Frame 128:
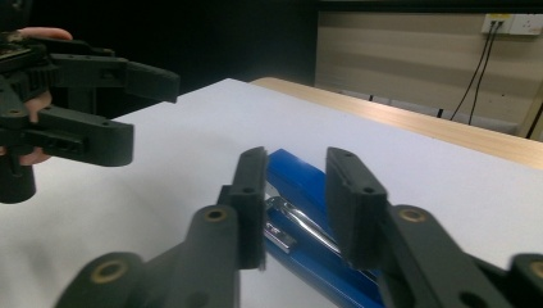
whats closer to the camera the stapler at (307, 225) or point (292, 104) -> the stapler at (307, 225)
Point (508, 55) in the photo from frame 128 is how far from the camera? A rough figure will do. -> about 106 cm
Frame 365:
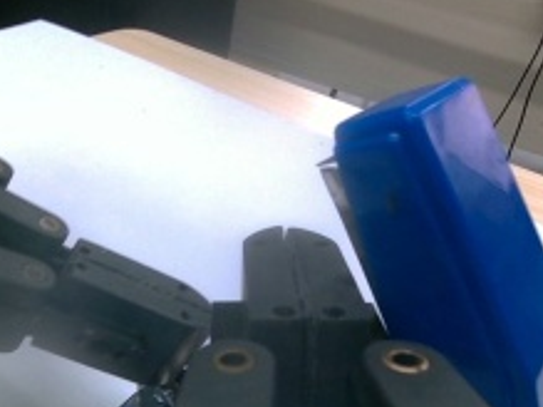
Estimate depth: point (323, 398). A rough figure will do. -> about 7 cm
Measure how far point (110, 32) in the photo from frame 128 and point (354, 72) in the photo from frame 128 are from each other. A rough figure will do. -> about 119 cm
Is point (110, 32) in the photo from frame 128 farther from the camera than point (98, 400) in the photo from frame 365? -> yes
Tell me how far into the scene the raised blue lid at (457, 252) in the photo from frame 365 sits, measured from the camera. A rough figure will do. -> about 7 cm
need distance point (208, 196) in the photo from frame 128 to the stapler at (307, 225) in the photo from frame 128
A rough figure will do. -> about 11 cm
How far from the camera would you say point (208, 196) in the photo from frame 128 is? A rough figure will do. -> about 26 cm
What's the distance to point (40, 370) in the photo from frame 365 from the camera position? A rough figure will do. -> about 17 cm
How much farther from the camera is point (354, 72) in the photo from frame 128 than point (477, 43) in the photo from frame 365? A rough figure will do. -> 22 cm
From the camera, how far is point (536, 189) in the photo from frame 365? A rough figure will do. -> about 35 cm
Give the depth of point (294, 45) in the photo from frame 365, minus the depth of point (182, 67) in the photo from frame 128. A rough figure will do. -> 70 cm
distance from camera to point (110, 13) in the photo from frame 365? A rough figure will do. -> about 91 cm
